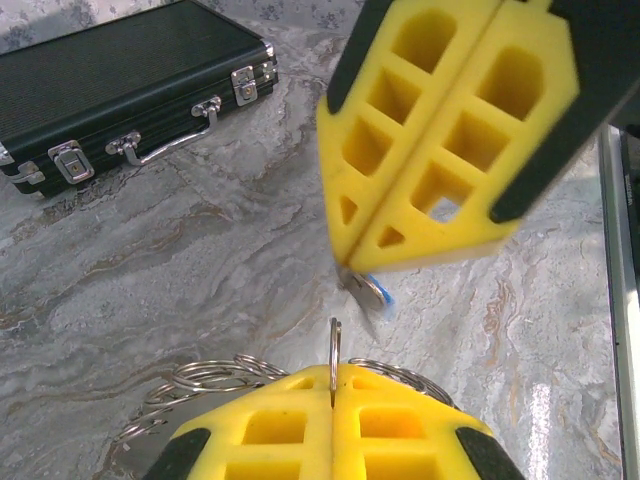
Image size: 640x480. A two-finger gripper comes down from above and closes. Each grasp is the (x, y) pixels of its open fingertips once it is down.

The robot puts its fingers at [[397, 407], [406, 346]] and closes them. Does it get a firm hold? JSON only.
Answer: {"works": true}

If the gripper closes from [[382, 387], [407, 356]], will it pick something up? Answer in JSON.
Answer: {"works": true}

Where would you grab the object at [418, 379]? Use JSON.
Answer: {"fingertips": [[391, 393], [402, 353]]}

